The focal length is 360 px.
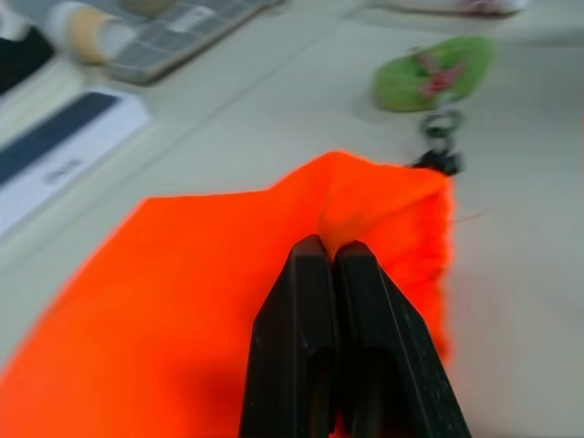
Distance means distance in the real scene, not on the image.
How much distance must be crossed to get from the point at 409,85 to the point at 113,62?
0.360 m

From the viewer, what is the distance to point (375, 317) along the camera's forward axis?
2.50 inches

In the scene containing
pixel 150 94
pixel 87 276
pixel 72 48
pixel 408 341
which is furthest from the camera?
pixel 72 48

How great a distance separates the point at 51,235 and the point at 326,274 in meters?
0.251

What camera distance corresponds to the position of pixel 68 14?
0.460 metres

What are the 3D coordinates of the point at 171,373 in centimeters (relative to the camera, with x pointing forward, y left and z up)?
(14.1, 4.8, -6.1)

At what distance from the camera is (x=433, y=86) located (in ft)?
0.691

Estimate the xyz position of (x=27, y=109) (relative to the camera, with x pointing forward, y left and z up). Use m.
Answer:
(0.393, 0.292, 0.122)

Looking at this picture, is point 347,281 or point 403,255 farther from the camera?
point 403,255

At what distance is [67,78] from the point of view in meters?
0.425

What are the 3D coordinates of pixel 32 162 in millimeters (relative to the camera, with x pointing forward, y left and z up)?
(280, 205, 45)

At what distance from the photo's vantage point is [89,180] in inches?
11.36

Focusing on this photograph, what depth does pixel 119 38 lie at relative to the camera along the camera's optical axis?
44.6 centimetres

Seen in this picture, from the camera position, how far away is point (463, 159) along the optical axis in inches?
7.21

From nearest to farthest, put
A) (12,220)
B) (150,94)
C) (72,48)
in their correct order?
(12,220), (150,94), (72,48)

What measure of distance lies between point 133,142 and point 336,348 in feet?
0.992

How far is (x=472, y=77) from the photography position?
0.692 feet

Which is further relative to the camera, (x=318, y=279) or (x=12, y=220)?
(x=12, y=220)

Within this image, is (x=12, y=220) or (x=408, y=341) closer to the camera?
(x=408, y=341)

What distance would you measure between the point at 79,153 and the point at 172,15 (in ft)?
0.810

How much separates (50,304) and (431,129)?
238 mm

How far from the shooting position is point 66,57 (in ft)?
1.434

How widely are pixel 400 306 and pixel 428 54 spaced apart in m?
0.217
